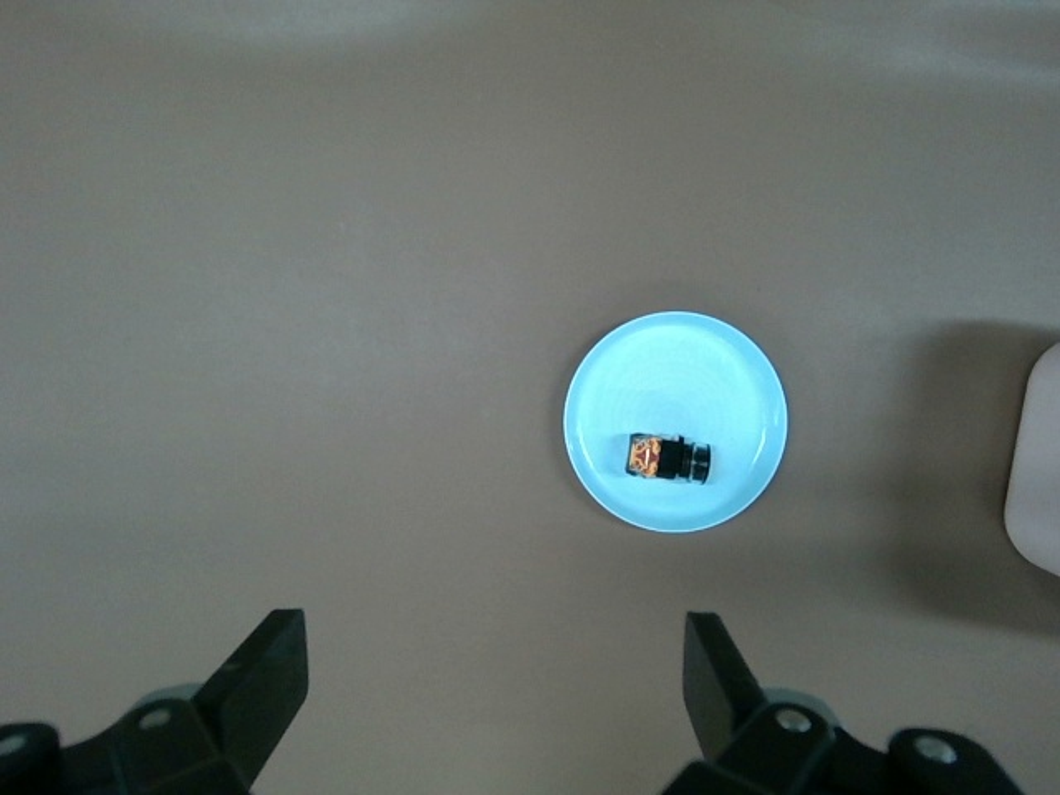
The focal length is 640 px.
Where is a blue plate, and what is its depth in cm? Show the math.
Pixel: (674, 373)
Endpoints: (597, 500), (754, 343)
Apparent span = √((754 - 597)² + (500 - 343)²) = 222 px
Actual span ≈ 18.5 cm
Distance from the camera = focal length · actual span / apparent span = 640 · 18.5 / 222 = 53.3 cm
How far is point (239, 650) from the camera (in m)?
0.129
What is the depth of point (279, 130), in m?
0.566
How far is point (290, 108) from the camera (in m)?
0.565
